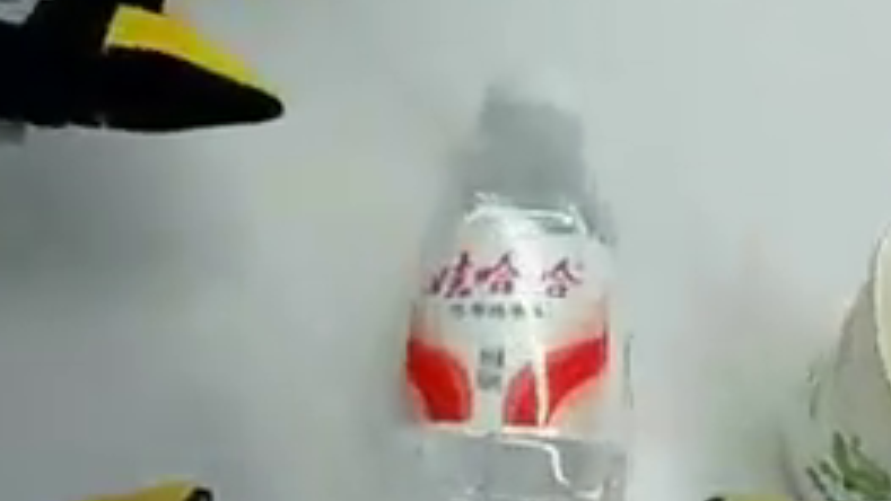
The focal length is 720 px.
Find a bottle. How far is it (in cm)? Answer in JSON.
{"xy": [506, 455], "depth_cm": 13.5}
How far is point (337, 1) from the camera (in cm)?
30.3
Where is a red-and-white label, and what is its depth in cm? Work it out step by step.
Pixel: (506, 343)
Endpoints: (411, 323), (608, 323)
Size in pixels = 608 − 411 = 197 px
True size ≈ 4.3 cm
Distance from the camera = focal length × true size ÷ size in pixels = 720 × 4.3 ÷ 197 = 15.7 cm
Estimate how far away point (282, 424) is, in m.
0.197
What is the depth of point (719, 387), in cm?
19.2
